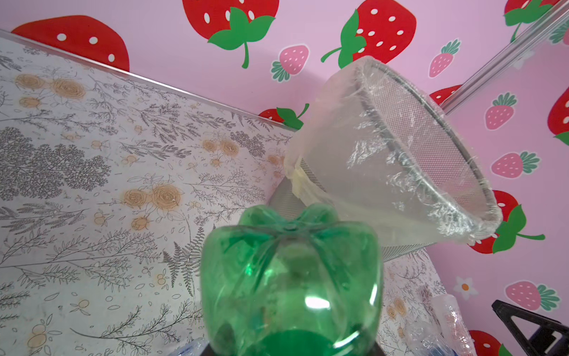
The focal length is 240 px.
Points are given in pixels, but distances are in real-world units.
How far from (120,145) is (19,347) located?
0.846ft

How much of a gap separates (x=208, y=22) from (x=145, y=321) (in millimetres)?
458

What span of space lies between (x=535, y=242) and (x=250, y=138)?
29.20 inches

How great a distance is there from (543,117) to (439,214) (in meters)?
0.647

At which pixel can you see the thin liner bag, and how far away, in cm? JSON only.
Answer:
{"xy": [331, 153], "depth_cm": 24.2}

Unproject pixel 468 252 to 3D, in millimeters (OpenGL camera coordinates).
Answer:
(545, -208, -667)

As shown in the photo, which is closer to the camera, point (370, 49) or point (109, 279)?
point (109, 279)

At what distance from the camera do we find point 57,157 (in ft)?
1.121

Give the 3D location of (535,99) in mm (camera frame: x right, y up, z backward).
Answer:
(647, 189, -599)

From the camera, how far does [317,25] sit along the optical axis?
503 mm

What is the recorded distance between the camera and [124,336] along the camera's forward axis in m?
0.268

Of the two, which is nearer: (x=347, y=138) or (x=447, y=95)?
(x=347, y=138)

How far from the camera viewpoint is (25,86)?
375mm

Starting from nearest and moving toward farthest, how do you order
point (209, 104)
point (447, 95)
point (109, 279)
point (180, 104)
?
point (109, 279) < point (180, 104) < point (209, 104) < point (447, 95)

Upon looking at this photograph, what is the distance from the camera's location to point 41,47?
42.7cm

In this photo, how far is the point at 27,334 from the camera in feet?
0.777

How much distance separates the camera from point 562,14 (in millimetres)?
579

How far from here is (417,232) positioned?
0.231 m
